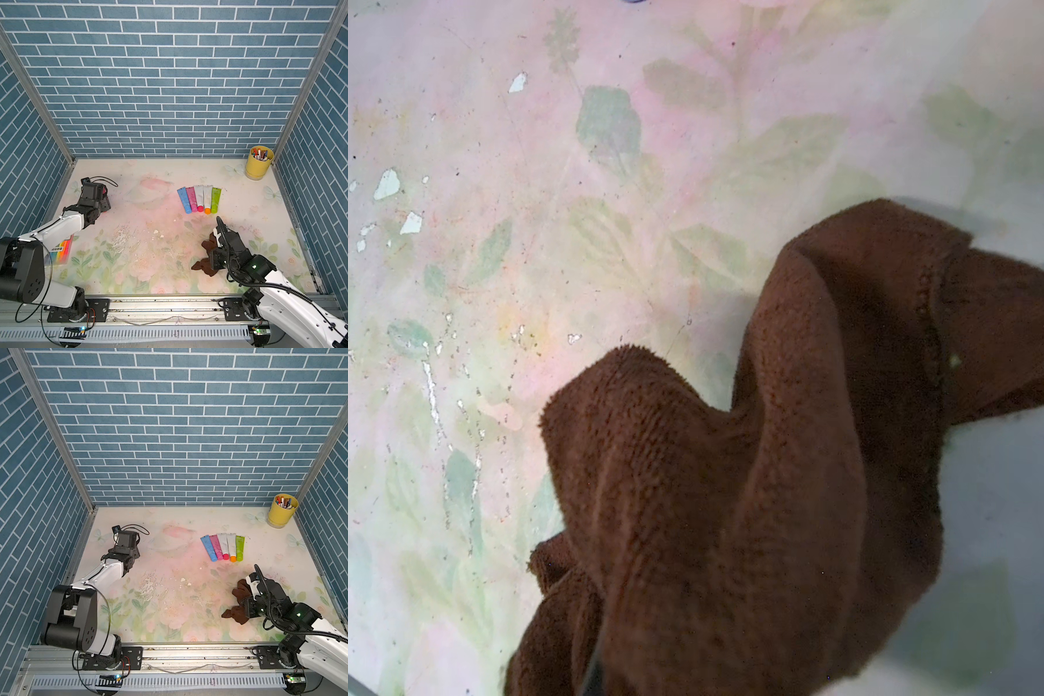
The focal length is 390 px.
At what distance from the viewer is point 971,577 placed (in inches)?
5.29

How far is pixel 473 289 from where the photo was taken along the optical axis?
0.633 feet

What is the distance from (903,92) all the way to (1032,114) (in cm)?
4.0

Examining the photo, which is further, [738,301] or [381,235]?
[381,235]

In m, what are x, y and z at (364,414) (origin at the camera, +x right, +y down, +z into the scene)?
(-0.190, 0.036, 0.199)

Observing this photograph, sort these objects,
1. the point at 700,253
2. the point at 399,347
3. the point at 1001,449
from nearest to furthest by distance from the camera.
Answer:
the point at 1001,449 < the point at 700,253 < the point at 399,347

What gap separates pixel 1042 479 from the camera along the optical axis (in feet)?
0.442

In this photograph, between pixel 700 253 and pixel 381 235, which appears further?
pixel 381 235

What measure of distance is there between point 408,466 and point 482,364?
0.067 metres

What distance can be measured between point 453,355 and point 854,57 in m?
0.220

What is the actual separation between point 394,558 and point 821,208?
10.10 inches

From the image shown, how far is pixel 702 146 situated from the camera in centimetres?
17.5

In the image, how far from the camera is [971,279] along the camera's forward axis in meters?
0.136

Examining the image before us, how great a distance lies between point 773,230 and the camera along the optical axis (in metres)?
0.163

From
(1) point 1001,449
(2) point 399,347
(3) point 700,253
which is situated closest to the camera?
(1) point 1001,449

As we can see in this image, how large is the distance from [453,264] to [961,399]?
0.759ft

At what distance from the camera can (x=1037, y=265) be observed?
0.468 ft

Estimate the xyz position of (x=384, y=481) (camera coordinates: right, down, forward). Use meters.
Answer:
(-0.169, 0.067, 0.190)

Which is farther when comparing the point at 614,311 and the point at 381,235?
the point at 381,235

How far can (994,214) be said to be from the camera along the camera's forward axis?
148 mm

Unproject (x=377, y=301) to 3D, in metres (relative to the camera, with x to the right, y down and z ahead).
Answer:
(-0.188, -0.026, 0.207)

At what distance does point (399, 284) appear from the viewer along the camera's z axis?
0.673 feet
